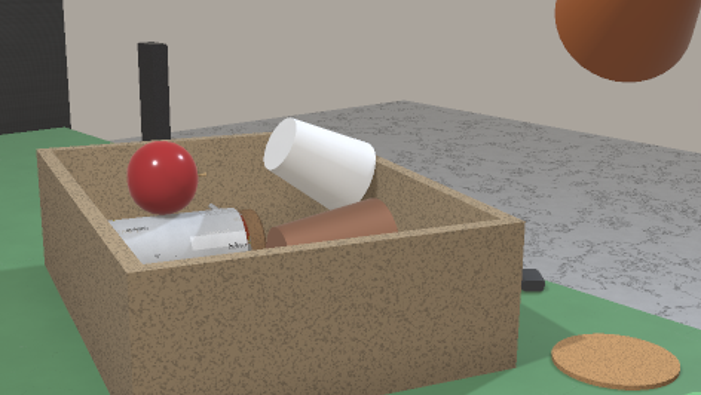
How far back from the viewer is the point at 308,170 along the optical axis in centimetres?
89.6

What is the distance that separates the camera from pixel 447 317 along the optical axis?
0.720 meters

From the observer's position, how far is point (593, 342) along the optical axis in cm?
80.2

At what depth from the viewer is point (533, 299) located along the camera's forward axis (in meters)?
0.909

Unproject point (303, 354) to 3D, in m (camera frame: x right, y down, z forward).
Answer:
(-0.033, 0.109, 0.675)

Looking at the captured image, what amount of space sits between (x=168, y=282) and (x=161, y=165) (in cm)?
26.4

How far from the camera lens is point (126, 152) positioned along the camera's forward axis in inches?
38.66

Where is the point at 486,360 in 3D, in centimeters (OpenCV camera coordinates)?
(10.5, 12.5, 74.6)

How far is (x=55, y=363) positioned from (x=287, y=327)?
214mm

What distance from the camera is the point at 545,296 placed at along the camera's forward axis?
0.917 m

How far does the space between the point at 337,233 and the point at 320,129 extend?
19.6cm

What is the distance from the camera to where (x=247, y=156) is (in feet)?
3.407

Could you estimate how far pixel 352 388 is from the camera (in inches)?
27.53

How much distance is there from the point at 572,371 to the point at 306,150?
0.312 m

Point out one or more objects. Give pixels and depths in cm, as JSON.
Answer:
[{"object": "coaster", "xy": [615, 361], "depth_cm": 76.5}, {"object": "cup", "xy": [321, 162], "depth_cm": 89.7}]
